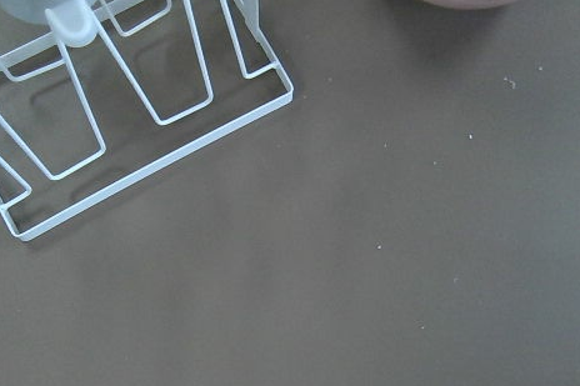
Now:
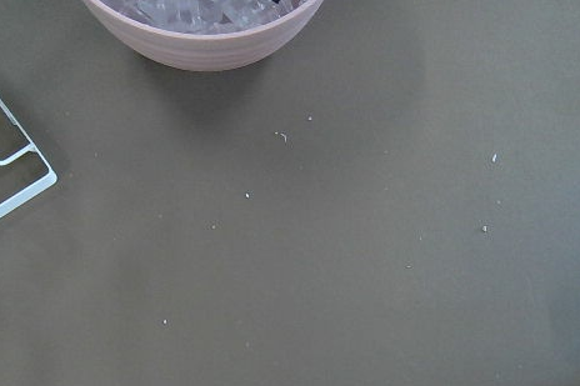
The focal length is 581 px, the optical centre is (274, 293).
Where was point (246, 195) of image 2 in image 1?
[469, 136]
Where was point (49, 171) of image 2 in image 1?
[287, 90]
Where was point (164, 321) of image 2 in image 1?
[378, 246]
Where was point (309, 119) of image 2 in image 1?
[540, 69]
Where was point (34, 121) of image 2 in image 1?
[276, 41]
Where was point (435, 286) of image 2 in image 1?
out of view
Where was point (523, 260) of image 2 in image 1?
out of view
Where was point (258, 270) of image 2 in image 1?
[473, 211]
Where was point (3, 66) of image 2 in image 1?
out of view
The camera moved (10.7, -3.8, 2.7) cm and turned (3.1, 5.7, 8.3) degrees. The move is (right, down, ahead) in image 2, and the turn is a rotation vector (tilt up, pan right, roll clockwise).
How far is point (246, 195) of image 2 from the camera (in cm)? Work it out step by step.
Match in image 1: (469, 136)
Lens distortion: small
Without the rotation = (469, 136) rotated by (-3.1, -5.7, -8.3) degrees = (383, 152)
Shift in x = 383 - 246 = 137 px
Pixels from centre = 383 - 274 = 109 px
Depth = (focal length · move right - pixels from centre · move ahead) / shift = (581 · 10.7 - 109 · 2.7) / 137 = (6216.7 - 294.3) / 137 = 5922.4 / 137 = 43.2 cm
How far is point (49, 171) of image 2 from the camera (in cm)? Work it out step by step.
Match in image 1: (287, 90)
Lens distortion: small
Without the rotation = (287, 90) rotated by (-3.1, -5.7, -8.3) degrees = (203, 128)
Shift in x = 203 - 49 = 154 px
Pixels from centre = 203 - 274 = -71 px
Depth = (focal length · move right - pixels from centre · move ahead) / shift = (581 · 10.7 - (-71) · 2.7) / 154 = (6216.7 - (-191.7)) / 154 = 6408.4 / 154 = 41.6 cm
